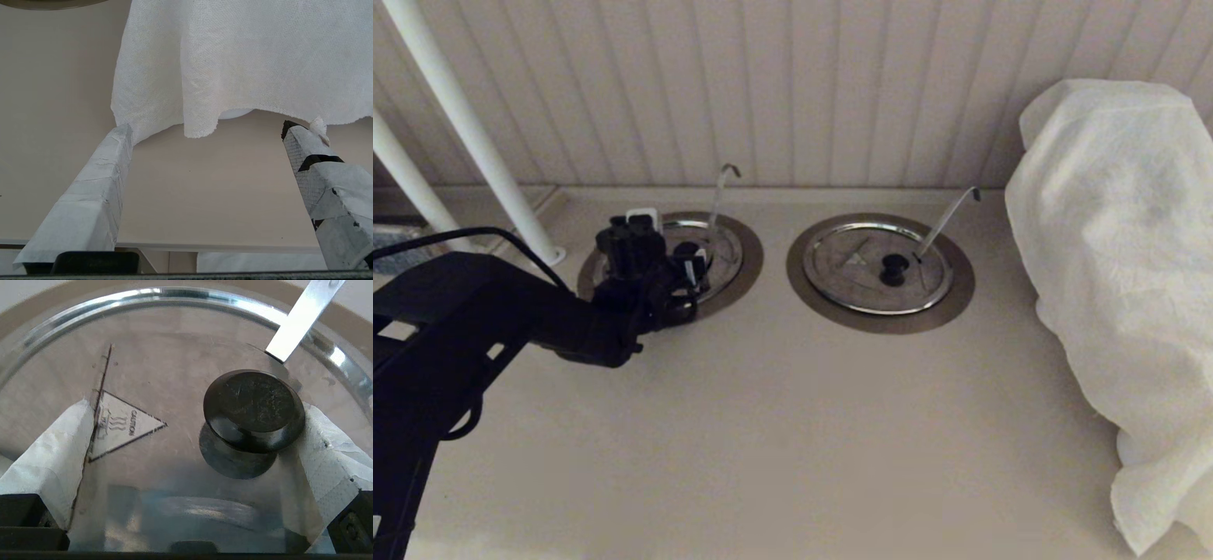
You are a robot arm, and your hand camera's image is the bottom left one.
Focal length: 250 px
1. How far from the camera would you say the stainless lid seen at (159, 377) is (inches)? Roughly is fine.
6 in
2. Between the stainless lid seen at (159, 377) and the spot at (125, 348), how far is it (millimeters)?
33 mm
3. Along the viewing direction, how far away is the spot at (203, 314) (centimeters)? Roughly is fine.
18 cm
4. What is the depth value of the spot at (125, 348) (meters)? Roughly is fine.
0.17 m
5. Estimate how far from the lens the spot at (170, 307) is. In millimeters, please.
183 mm
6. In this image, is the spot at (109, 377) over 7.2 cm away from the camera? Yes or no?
yes
